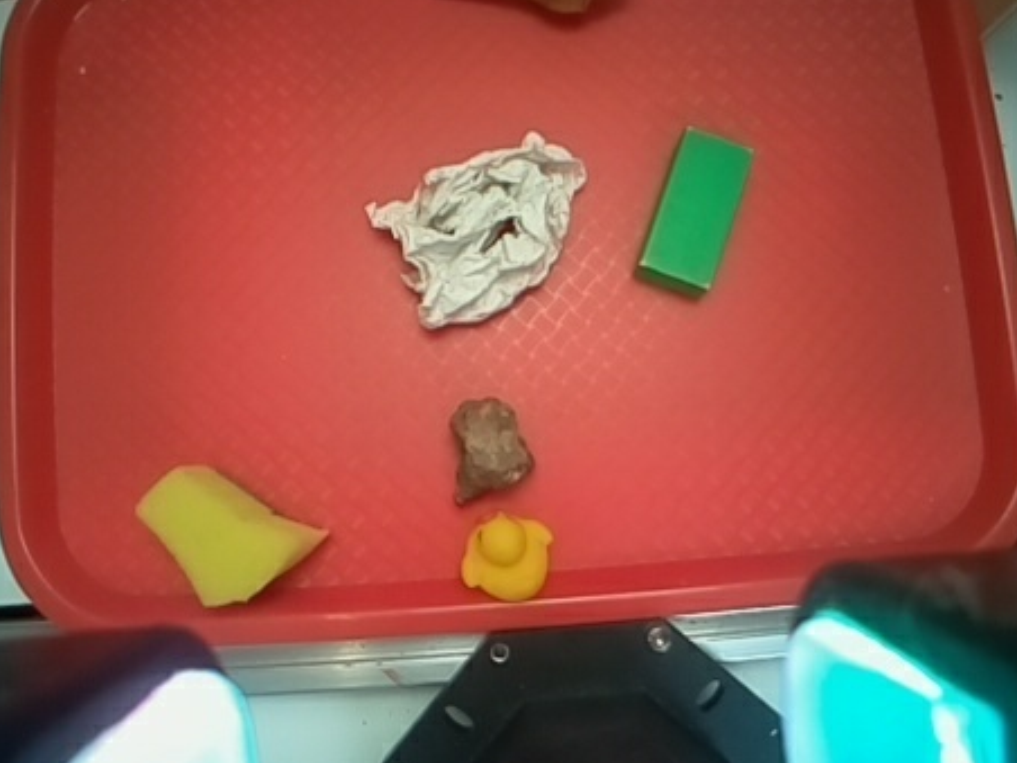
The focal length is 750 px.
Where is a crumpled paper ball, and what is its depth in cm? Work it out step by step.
Pixel: (482, 223)
Endpoints: (410, 270), (584, 181)
Apparent size = sqrt((584 - 410)^2 + (270 - 181)^2) = 195 px
True size: about 8.8 cm
Distance = focal length * true size / apparent size = 750 * 8.8 / 195 = 33.8 cm
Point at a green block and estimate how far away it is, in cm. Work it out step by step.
Pixel: (696, 210)
Endpoints: (670, 289), (720, 137)
Apparent size = sqrt((720 - 670)^2 + (289 - 137)^2) = 160 px
True size: about 7.4 cm
Distance = focal length * true size / apparent size = 750 * 7.4 / 160 = 34.7 cm
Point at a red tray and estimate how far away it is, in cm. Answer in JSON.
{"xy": [923, 266], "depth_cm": 33.8}
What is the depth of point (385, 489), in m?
0.33
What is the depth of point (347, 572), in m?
0.32
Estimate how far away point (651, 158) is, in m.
0.34
